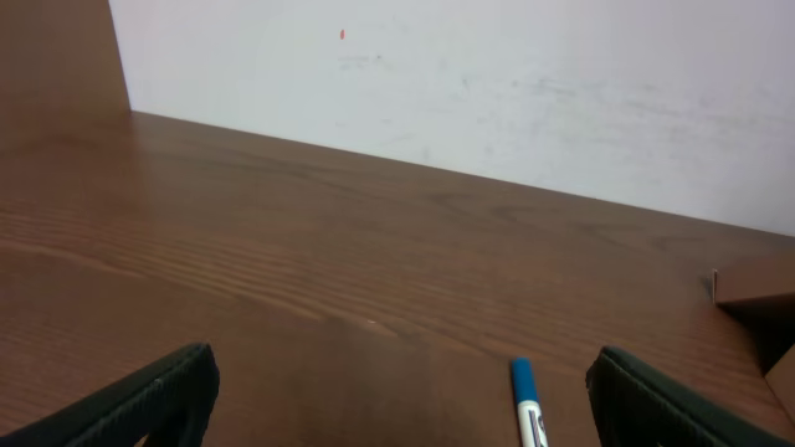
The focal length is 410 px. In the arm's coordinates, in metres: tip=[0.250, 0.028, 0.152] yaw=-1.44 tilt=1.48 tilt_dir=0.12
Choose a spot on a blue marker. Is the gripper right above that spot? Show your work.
Blue marker: at (531, 422)
Going straight down, the gripper lands: below the image
Error right in the image ≈ 0.105 m
Error up in the image ≈ 0.090 m
Image right, in the arm's axes = (cos(yaw), sin(yaw)) = (cos(-1.44), sin(-1.44)) = (0.130, -0.991)
Image up, in the arm's axes = (-sin(yaw), cos(yaw)) = (0.991, 0.130)
Move = error right × image right + error up × image up = 0.105 × (0.130, -0.991) + 0.090 × (0.991, 0.130) = (0.103, -0.092) m
Goal = tip + move = (0.250, 0.028) + (0.103, -0.092) = (0.353, -0.064) m
Distance to move = √(0.103² + (-0.092)²) = 0.138 m
Lined up (within 0.02 m)? 0.138 ≥ 0.02, so no
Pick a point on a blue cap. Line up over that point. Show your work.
Blue cap: at (526, 392)
Going straight down, the gripper lands: below the image
Error right in the image ≈ 0.108 m
Error up in the image ≈ 0.113 m
Image right, in the arm's axes = (cos(yaw), sin(yaw)) = (cos(-1.44), sin(-1.44)) = (0.130, -0.991)
Image up, in the arm's axes = (-sin(yaw), cos(yaw)) = (0.991, 0.130)
Move = error right × image right + error up × image up = 0.108 × (0.130, -0.991) + 0.113 × (0.991, 0.130) = (0.126, -0.092) m
Goal = tip + move = (0.250, 0.028) + (0.126, -0.092) = (0.376, -0.064) m
Distance to move = √(0.126² + (-0.092)²) = 0.156 m
Lined up already (within 0.02 m)? 0.156 ≥ 0.02, so no
